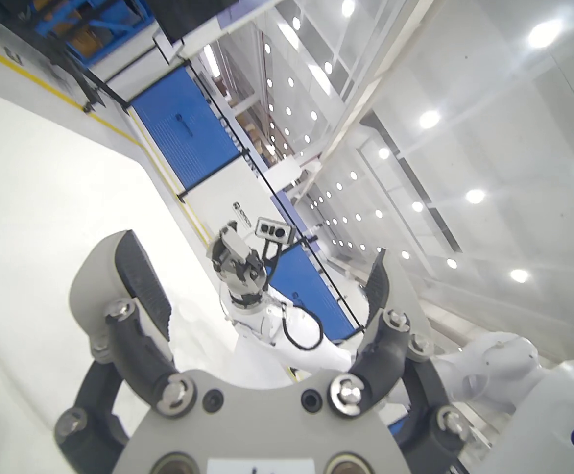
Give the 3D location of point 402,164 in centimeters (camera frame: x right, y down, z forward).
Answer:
(240.2, -151.1, 503.4)

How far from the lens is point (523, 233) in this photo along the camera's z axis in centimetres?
367.3

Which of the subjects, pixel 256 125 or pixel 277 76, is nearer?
pixel 277 76

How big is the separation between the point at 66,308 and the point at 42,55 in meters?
2.984

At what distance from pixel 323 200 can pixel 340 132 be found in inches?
88.10

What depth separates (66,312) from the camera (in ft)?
0.747

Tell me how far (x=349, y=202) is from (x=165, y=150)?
18.309 ft

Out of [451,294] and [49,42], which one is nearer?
[49,42]

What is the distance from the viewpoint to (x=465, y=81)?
3.140 metres

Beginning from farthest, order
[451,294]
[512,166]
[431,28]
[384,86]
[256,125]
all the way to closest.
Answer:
[256,125]
[451,294]
[384,86]
[512,166]
[431,28]

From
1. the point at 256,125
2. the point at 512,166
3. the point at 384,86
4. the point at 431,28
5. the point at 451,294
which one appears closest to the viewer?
the point at 431,28

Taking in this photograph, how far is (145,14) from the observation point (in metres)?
2.112

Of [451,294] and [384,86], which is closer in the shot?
[384,86]

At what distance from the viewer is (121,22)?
82.51 inches

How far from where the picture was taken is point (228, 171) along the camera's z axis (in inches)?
128.87

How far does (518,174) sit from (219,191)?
4.211 meters

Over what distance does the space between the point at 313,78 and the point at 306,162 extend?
2116 millimetres

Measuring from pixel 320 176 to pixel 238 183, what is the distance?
14.761ft

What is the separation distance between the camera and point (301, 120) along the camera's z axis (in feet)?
22.338

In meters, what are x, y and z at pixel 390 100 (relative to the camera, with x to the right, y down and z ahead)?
(1.869, -2.467, 4.319)

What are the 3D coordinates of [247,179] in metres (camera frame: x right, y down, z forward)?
(-0.557, -0.811, 3.291)

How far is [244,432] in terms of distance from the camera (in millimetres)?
51

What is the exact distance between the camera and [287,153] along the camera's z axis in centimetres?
725.4
